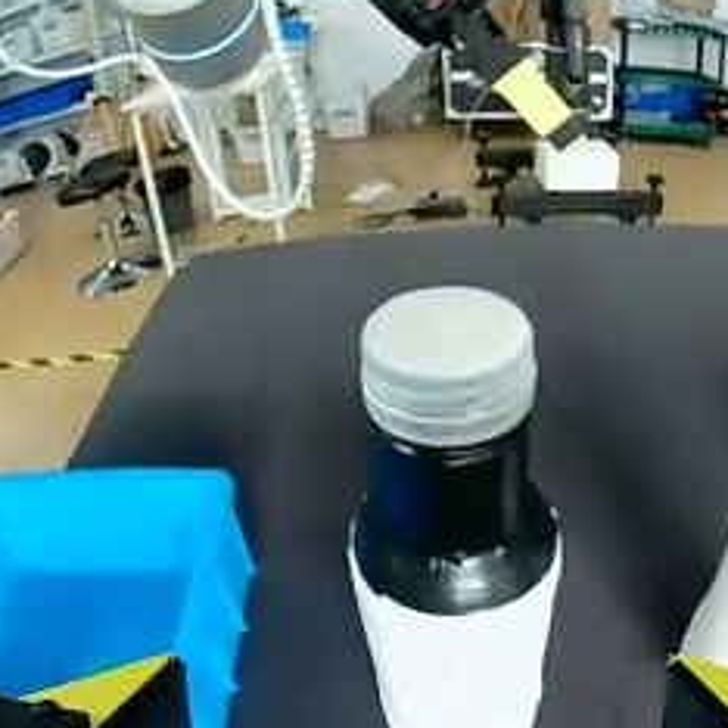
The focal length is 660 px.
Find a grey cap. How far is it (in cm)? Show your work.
Position in the image: (446, 350)
Opposite edges: (362, 367), (533, 367)
Apparent size = 533 − 362 = 171 px
True size ≈ 3.7 cm
Depth = focal length × true size / apparent size = 660 × 3.7 / 171 = 14.3 cm
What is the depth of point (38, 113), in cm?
312.5
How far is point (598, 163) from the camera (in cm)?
230.6
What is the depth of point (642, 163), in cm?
317.0
